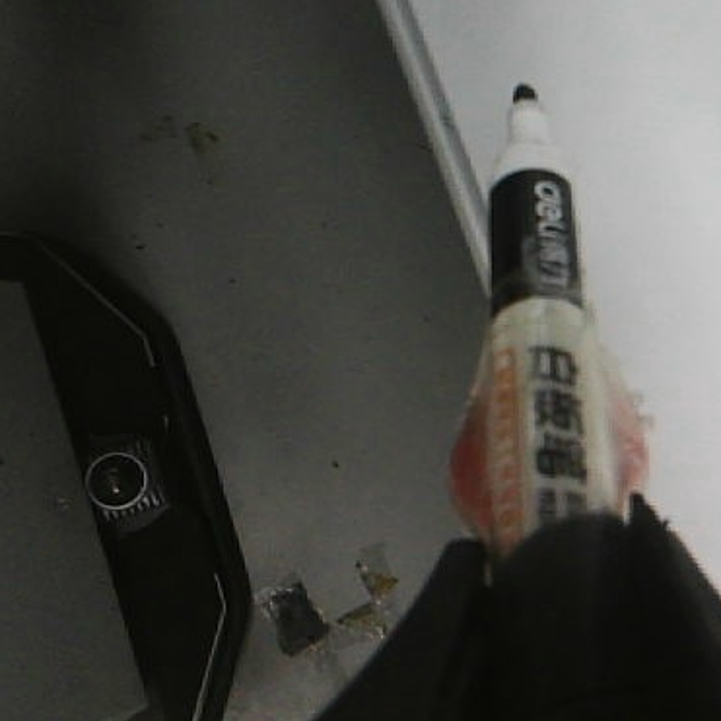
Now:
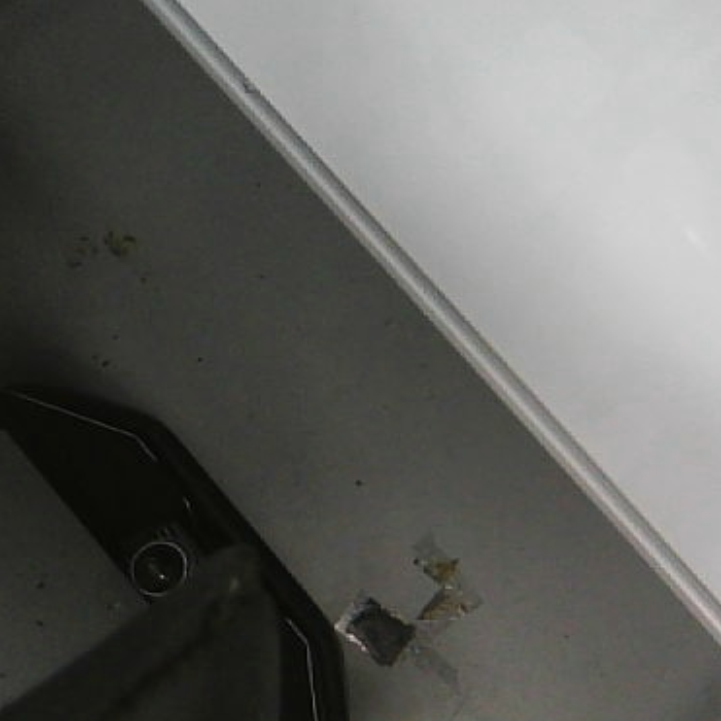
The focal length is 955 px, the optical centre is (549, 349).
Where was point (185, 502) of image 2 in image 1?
[164, 420]
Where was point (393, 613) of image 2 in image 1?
[316, 605]
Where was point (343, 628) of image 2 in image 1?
[261, 600]
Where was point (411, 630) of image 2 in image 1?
[325, 630]
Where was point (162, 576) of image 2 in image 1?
[117, 490]
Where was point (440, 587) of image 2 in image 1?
[370, 599]
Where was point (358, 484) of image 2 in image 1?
[333, 465]
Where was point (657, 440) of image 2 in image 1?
out of view
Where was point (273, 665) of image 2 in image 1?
on the gripper
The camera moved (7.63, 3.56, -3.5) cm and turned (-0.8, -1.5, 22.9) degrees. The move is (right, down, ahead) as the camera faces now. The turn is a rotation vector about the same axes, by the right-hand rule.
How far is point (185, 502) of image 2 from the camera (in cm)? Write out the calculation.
In image 1: (164, 420)
Lens distortion: small
With the camera's turn undone = (164, 420) rotated by (0.8, 1.5, -22.9) degrees = (247, 544)
Shift in x = 247 - 185 = 62 px
Pixels from centre = 247 - 549 = -302 px
Depth = (focal length × move right - pixels from centre × move ahead) / shift = (955 × 7.63 - (-302) × (-3.5)) / 62 = (7286.65 - 1057) / 62 = 6229.65 / 62 = 100.5 cm
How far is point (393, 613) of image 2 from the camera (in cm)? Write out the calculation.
In image 1: (316, 605)
Lens distortion: small
With the camera's turn undone = (316, 605) rotated by (0.8, 1.5, -22.9) degrees = (457, 655)
Shift in x = 457 - 393 = 64 px
Pixels from centre = 457 - 549 = -92 px
Depth = (focal length × move right - pixels from centre × move ahead) / shift = (955 × 7.63 - (-92) × (-3.5)) / 64 = (7286.65 - 322) / 64 = 6964.65 / 64 = 108.8 cm
